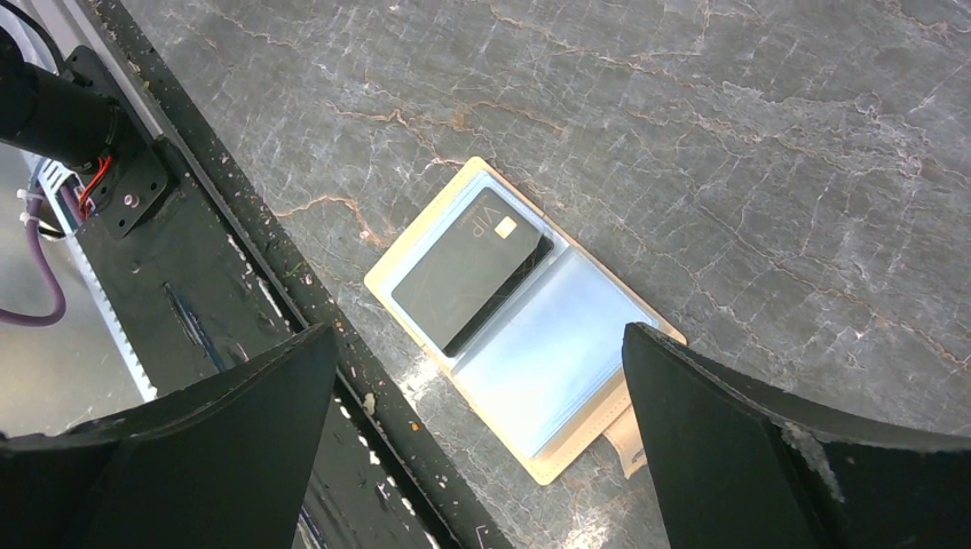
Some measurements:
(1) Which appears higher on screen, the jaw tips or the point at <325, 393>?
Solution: the jaw tips
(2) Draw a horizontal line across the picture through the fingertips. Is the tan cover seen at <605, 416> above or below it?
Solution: below
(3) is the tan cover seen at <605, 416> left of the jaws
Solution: nope
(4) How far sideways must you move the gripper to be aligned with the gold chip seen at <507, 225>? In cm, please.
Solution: right: 1.5 centimeters
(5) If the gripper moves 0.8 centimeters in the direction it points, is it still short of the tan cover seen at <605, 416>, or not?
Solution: yep
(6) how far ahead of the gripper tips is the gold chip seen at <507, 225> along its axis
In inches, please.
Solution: roughly 4.5 inches
